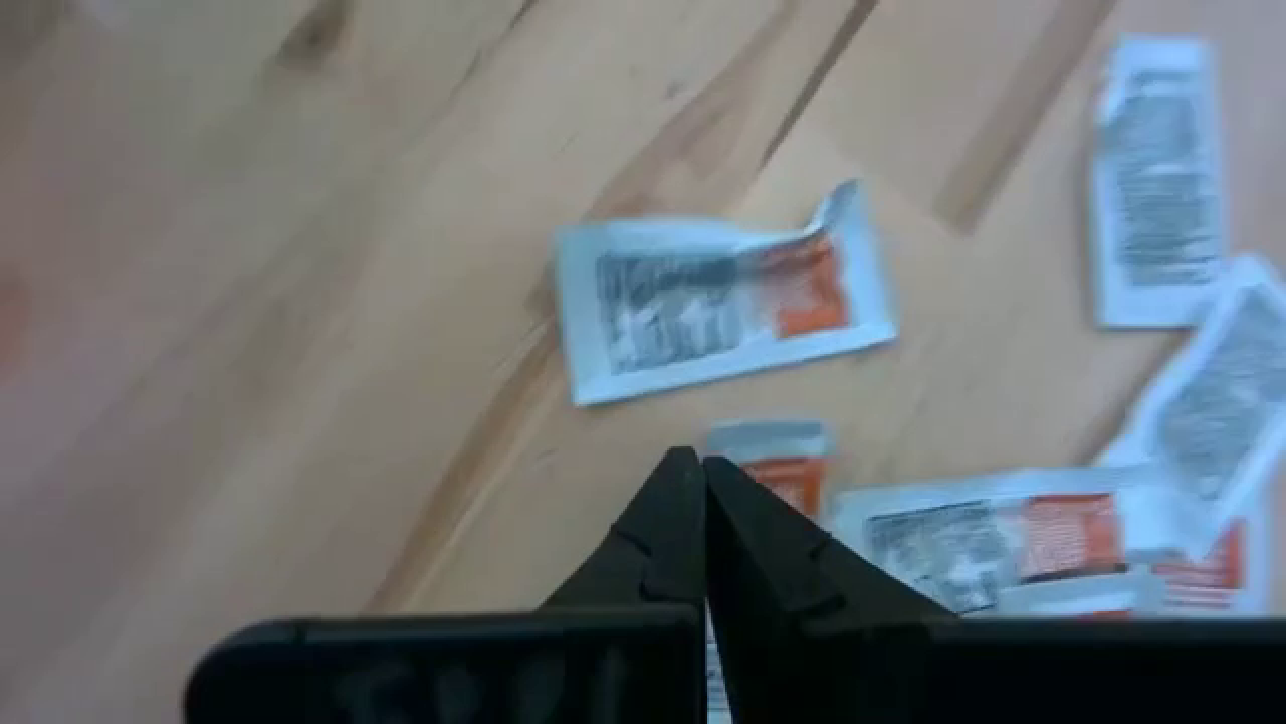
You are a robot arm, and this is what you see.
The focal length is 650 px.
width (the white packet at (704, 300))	3.0 cm
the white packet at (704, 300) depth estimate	12.6 cm
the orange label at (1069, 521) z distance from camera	13.0 cm
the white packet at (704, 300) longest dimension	6.4 cm
